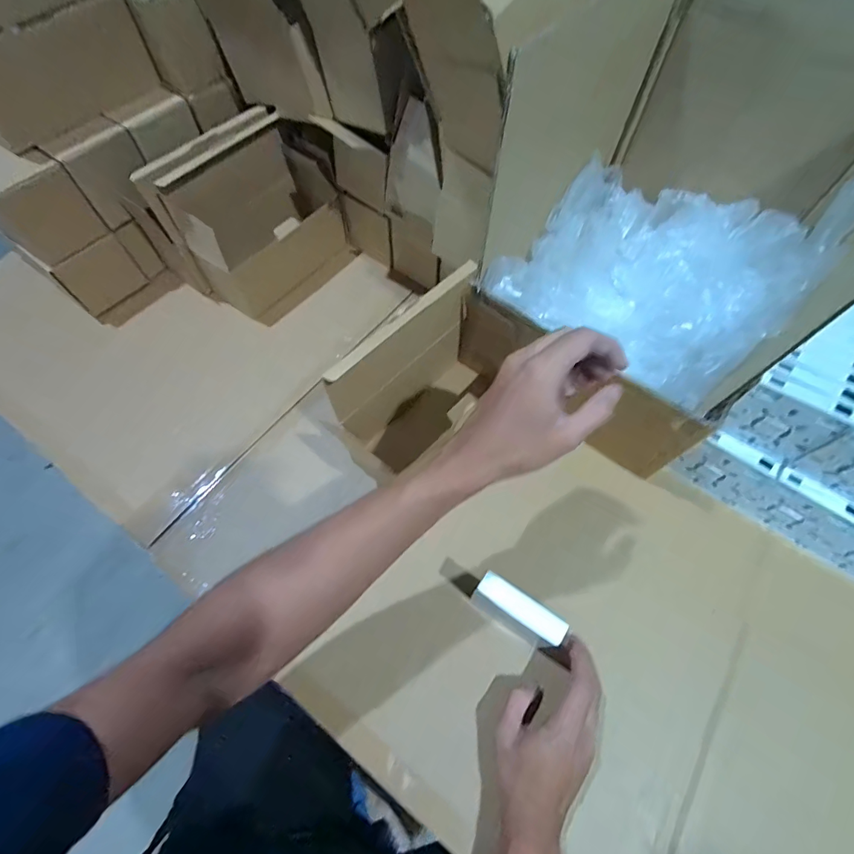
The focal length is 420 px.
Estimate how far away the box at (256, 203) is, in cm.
63.4
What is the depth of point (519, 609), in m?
0.408
